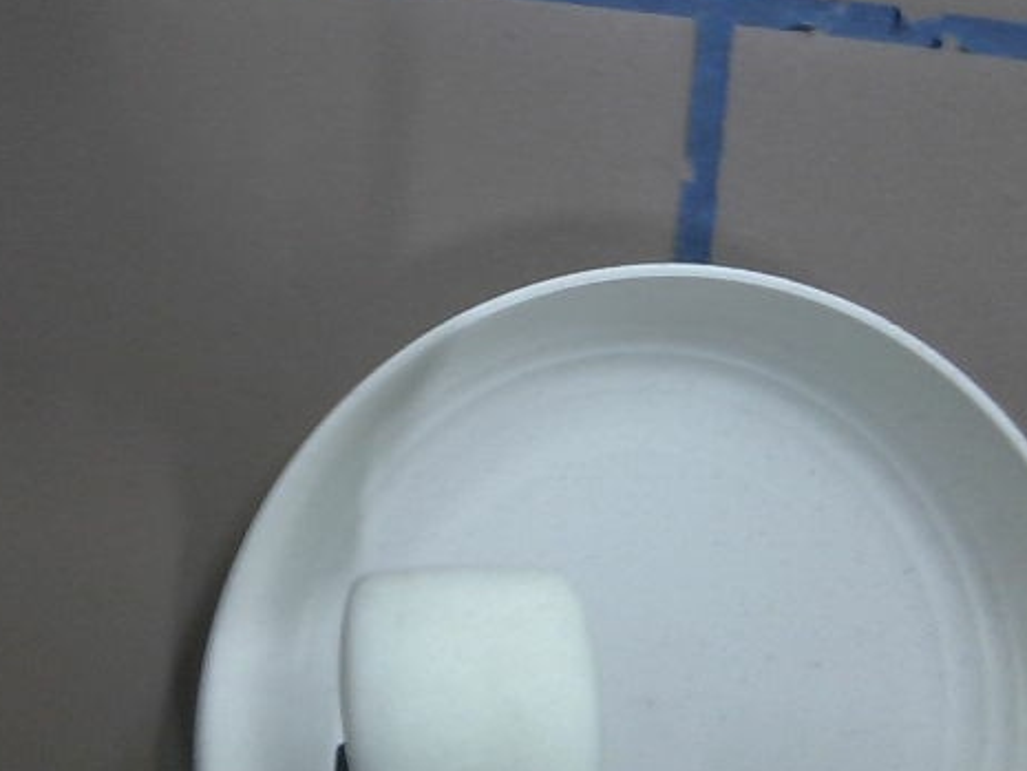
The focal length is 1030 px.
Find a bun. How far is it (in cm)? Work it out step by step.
Pixel: (471, 670)
Endpoints: (341, 674), (595, 674)
Span in pixels = 595 - 341 = 254 px
Real span ≈ 3.5 cm
Distance from the camera = focal length · real span / span in pixels = 1030 · 3.5 / 254 = 14.2 cm
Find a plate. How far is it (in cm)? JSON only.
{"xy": [787, 469], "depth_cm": 23.9}
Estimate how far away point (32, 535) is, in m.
0.237
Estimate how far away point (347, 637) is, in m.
0.146
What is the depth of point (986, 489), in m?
0.227
